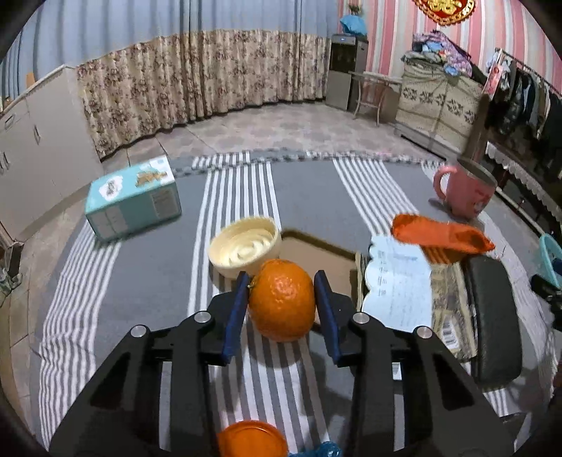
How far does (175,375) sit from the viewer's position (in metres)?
0.04

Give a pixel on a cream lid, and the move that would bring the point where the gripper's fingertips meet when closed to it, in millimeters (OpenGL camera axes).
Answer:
(245, 246), offset (-28, 17, -42)

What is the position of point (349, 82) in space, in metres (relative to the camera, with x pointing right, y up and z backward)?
(0.831, 1.706, -2.123)

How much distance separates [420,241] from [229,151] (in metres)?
1.41

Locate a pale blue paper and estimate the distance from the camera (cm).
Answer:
(400, 281), 13.8 cm

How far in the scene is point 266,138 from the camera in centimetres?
158.1

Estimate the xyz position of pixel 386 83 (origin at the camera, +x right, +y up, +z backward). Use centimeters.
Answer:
(120.7, 159.6, -187.2)

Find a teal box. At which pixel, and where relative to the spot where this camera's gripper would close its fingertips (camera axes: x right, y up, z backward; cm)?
(134, 202), offset (-14.9, 5.6, -5.3)

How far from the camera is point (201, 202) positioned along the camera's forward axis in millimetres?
241

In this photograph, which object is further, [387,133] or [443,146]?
[387,133]

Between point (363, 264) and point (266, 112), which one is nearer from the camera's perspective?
point (363, 264)

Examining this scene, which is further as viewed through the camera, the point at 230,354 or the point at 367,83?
the point at 367,83

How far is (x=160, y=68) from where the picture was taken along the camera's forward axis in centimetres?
131.5

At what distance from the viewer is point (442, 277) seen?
0.15 meters

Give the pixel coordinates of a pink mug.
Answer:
(467,193)

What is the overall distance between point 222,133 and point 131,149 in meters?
0.87

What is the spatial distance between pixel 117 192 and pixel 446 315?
1.092 feet

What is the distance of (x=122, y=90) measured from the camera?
1.22m

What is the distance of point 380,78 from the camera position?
179.0 centimetres

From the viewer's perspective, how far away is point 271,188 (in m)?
0.26

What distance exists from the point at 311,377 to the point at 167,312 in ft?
0.38

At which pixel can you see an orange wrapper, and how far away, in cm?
(439, 236), 19.4 cm
